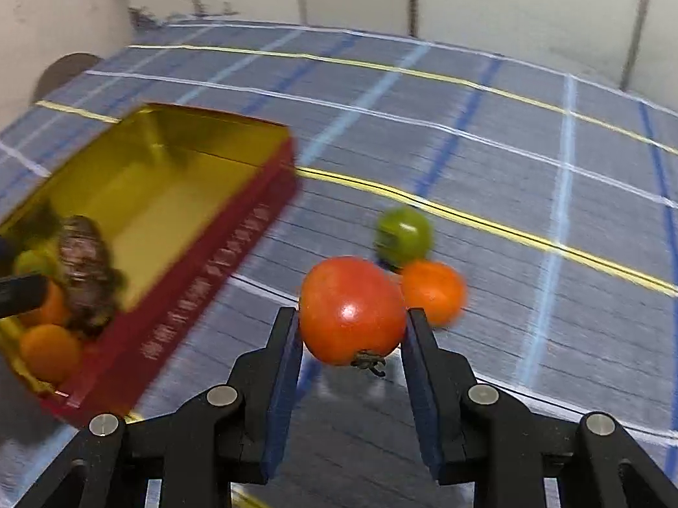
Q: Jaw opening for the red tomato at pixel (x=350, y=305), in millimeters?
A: 29 mm
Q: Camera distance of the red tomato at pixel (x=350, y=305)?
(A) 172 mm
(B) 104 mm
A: (B)
